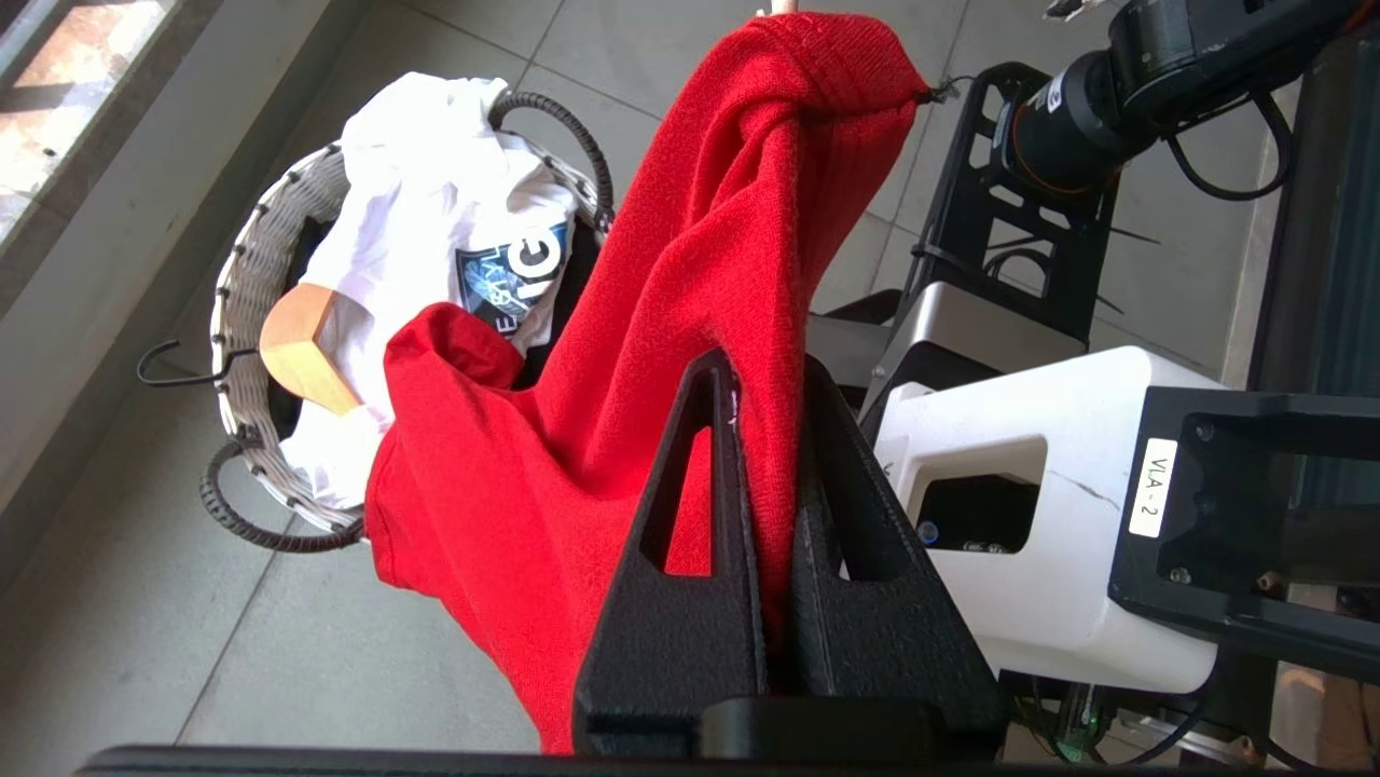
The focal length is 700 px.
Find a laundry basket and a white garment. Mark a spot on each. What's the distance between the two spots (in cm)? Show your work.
Laundry basket: at (304, 198), depth ≈ 63.9 cm
White garment: at (457, 195), depth ≈ 62.8 cm
Offset in the image plane ≈ 14.5 cm
Depth offset = 63.9 - 62.8 = 1.1 cm
Distance = √(offset in the image plane² + depth offset²) = √(14.5² + 1.1²) = 14.5 cm
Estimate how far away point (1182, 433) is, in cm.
28.0
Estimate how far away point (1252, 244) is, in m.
1.254
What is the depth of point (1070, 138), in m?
0.513
